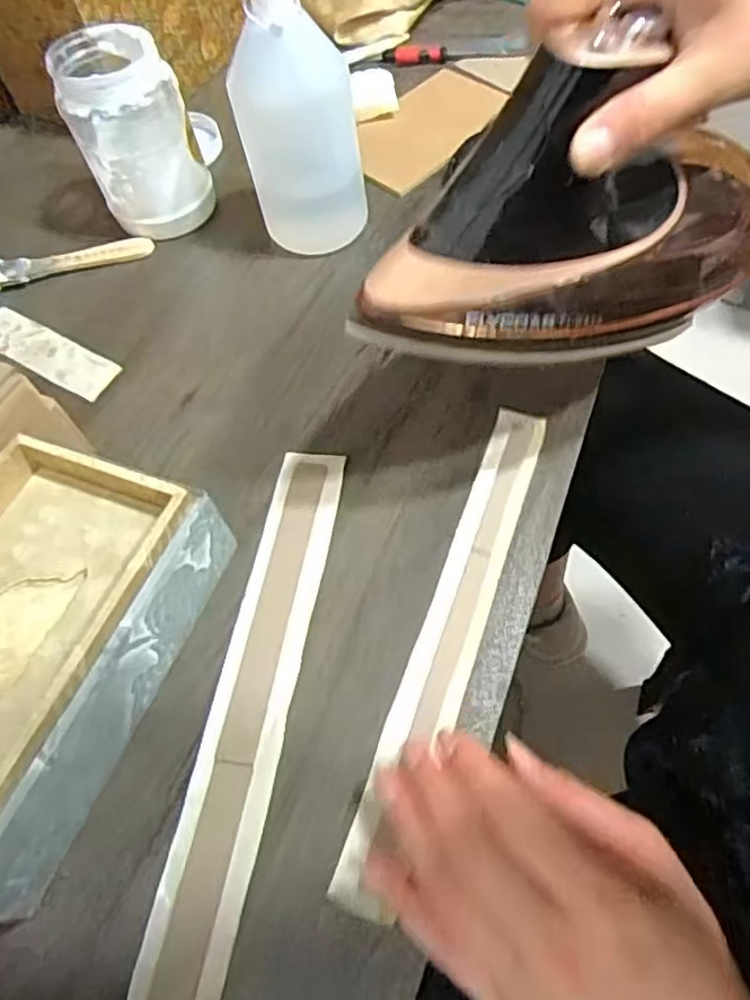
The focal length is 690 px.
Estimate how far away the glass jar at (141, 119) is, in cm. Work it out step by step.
Opposite edges: (83, 28), (188, 235)
Real span ≈ 16.5 cm
Span in the image = √((188 - 83)² + (235 - 28)²) = 232 px
Depth = focal length × real span / span in the image = 690 × 16.5 / 232 = 49.1 cm
